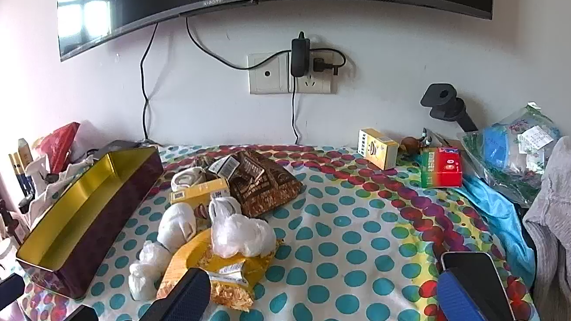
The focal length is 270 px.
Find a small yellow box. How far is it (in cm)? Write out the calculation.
Pixel: (377, 148)
Edge pixels: (369, 161), (385, 135)
Size in pixels = √((385 - 369)² + (161 - 135)²) = 31 px
Real size ≈ 6.0 cm
Depth = focal length · real size / size in pixels = 270 · 6.0 / 31 = 52.3 cm
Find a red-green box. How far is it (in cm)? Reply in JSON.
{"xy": [442, 166], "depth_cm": 43.4}
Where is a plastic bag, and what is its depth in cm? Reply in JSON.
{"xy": [516, 148], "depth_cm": 40.3}
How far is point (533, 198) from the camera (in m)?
0.332
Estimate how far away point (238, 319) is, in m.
0.238
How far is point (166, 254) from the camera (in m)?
0.275
